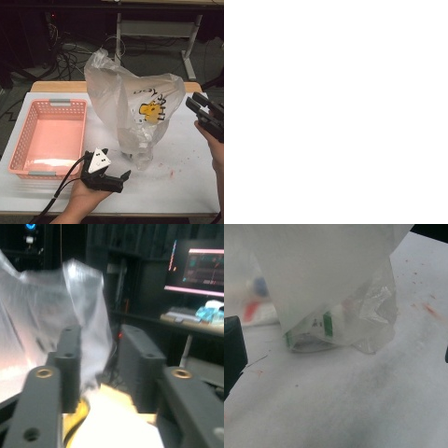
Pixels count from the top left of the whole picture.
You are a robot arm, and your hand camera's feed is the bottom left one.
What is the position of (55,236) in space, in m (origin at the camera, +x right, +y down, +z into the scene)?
(-0.407, -0.717, 1.414)

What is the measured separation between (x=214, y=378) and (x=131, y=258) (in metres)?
1.264

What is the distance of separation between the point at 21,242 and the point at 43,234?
0.526ft

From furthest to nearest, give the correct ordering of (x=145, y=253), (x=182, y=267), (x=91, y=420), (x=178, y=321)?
(x=145, y=253) → (x=182, y=267) → (x=178, y=321) → (x=91, y=420)

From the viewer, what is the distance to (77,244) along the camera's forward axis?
1.499 m

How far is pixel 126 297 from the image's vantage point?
212.6 centimetres

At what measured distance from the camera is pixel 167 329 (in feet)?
3.545

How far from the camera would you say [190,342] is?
5.313 ft

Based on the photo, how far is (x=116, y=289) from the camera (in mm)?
2076

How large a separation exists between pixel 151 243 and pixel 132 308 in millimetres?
625

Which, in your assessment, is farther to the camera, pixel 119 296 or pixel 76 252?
pixel 119 296

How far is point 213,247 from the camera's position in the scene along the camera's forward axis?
1416 millimetres

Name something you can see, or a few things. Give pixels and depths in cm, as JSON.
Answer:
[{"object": "lit monitor", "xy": [220, 268], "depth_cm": 141.6}]

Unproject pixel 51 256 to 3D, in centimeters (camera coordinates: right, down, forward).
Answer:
(-44.2, -58.6, 143.9)

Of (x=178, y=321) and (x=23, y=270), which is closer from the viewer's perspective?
(x=178, y=321)

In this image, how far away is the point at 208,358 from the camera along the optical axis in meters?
1.589

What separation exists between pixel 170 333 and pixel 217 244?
71.5 cm

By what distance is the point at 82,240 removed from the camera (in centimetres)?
150.2
